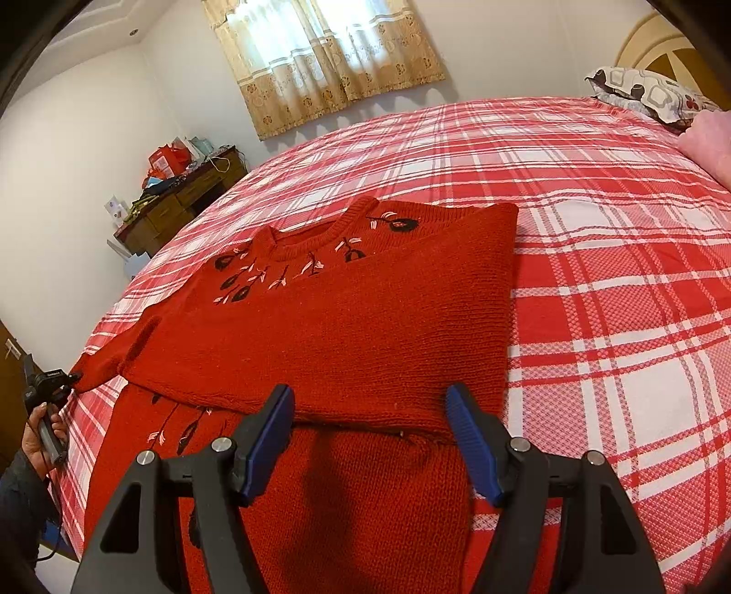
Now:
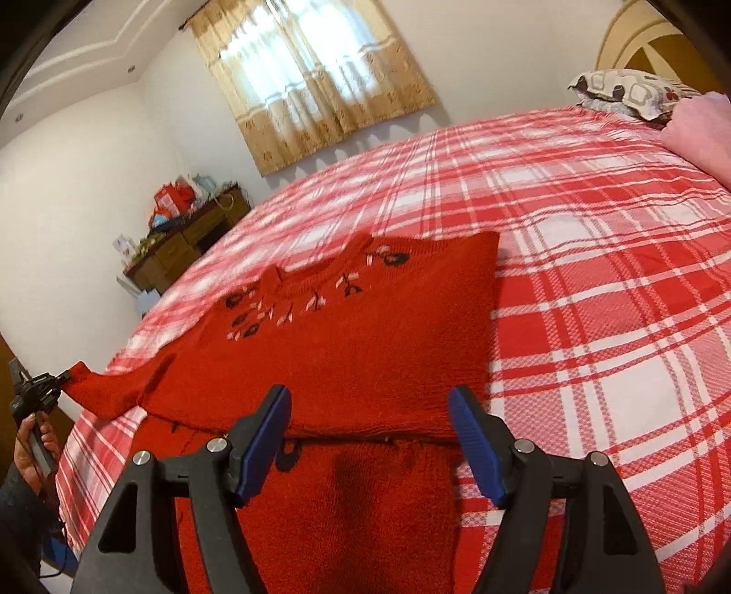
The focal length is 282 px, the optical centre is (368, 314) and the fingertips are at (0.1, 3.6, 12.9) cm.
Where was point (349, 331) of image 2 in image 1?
[351, 301]
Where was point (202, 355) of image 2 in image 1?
[187, 320]
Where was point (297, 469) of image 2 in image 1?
[293, 456]
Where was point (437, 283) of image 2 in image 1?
[451, 254]
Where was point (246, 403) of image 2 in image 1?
[233, 375]
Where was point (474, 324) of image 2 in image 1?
[491, 303]
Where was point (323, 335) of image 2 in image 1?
[320, 303]
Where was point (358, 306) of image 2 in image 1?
[361, 274]
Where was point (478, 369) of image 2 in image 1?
[496, 354]
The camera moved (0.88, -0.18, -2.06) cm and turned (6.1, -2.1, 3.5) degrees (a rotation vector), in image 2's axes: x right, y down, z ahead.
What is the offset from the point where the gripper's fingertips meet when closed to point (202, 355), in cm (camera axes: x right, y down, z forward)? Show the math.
Match in image 1: (187, 320)
Lens distortion: too large to triangulate
Depth ≈ 27.6 cm
Right of the camera ≈ -18.8 cm
Down from the camera ≈ 4.6 cm
From the fingertips = (right, down, depth) - fingertips = (-18.8, 4.6, 27.6) - (0.1, 3.6, 12.9) = (-18.9, 1.0, 14.7) cm
Between the fingers? no
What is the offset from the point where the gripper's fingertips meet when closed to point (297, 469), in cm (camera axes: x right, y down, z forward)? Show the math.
Match in image 1: (293, 456)
Lens distortion: too large to triangulate
Depth ≈ 13.6 cm
Right of the camera ≈ -3.9 cm
Down from the camera ≈ 8.6 cm
From the fingertips = (right, down, depth) - fingertips = (-3.9, 8.6, 13.6) - (0.1, 3.6, 12.9) = (-4.0, 5.0, 0.7) cm
Between the fingers? no
